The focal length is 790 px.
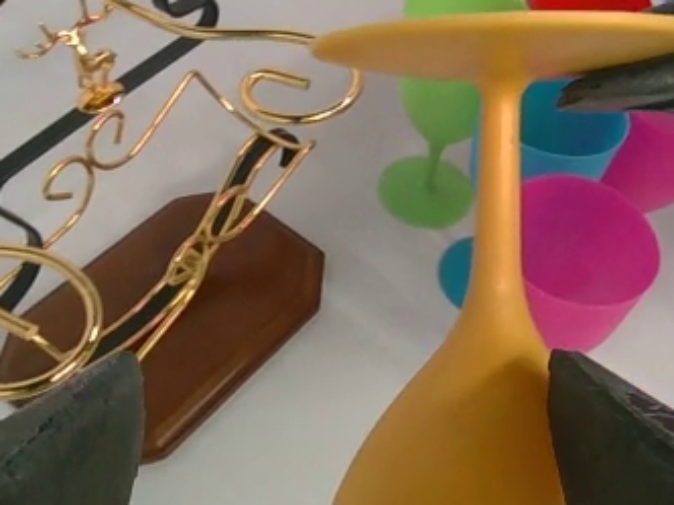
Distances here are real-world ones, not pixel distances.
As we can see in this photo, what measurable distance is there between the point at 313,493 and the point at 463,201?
0.261 metres

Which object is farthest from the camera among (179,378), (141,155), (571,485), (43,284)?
(141,155)

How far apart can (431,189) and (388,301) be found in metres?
0.111

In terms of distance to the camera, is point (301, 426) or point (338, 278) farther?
point (338, 278)

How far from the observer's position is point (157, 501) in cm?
45.9

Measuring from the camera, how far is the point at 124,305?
20.58 inches

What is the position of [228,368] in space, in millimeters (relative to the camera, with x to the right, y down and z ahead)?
(-69, 73, 501)

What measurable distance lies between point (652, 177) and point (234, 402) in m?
0.293

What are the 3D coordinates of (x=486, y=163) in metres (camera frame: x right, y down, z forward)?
(0.029, -0.017, 0.155)

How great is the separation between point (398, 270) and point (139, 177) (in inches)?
8.31

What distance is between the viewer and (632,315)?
56.4cm

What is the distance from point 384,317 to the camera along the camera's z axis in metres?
0.549

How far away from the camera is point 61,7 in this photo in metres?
0.727

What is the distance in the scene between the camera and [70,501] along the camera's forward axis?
11.0 cm

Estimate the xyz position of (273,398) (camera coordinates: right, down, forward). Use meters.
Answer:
(-0.041, 0.094, 0.505)

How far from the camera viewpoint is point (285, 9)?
74.7 centimetres

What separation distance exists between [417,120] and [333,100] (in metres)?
0.161

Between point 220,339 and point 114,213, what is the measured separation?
142mm

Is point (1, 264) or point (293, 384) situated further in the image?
point (1, 264)

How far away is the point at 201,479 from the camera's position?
47.0 cm

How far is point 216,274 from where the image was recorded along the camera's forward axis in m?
0.545

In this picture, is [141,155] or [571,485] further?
[141,155]

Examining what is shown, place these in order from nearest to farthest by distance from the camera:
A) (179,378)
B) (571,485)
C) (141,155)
1. (571,485)
2. (179,378)
3. (141,155)
